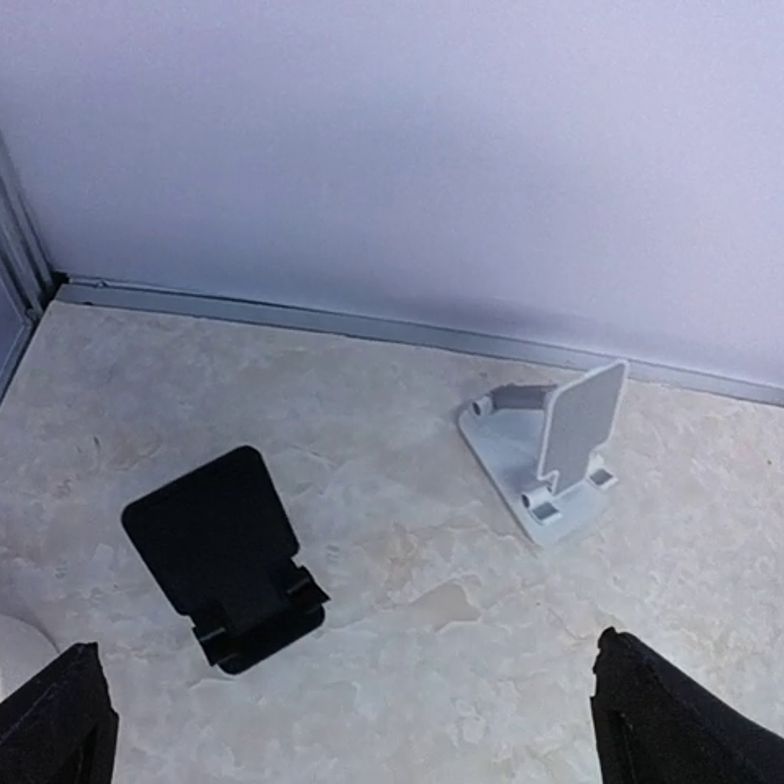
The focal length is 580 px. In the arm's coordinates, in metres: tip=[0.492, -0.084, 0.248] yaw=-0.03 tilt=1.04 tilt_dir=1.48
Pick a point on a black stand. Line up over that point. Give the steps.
Black stand: pixel (214, 538)
Going straight down, the gripper lands at: (310, 715)
Offset right in the image ≈ -0.046 m
Offset up in the image ≈ 0.076 m
Image right, in the arm's axes = (cos(yaw), sin(yaw)) = (cos(-0.03), sin(-0.03)) = (1.000, -0.030)
Image up, in the arm's axes = (-sin(yaw), cos(yaw)) = (0.030, 1.000)
Move = offset right × image right + offset up × image up = -0.046 × (1.000, -0.030) + 0.076 × (0.030, 1.000) = (-0.044, 0.077) m
New position = tip + move = (0.492, -0.084) + (-0.044, 0.077) = (0.448, -0.007) m
Distance to move = √((-0.044)² + 0.077²) = 0.089 m
Lined up before moving (within 0.02 m)? 0.089 ≥ 0.02, so no
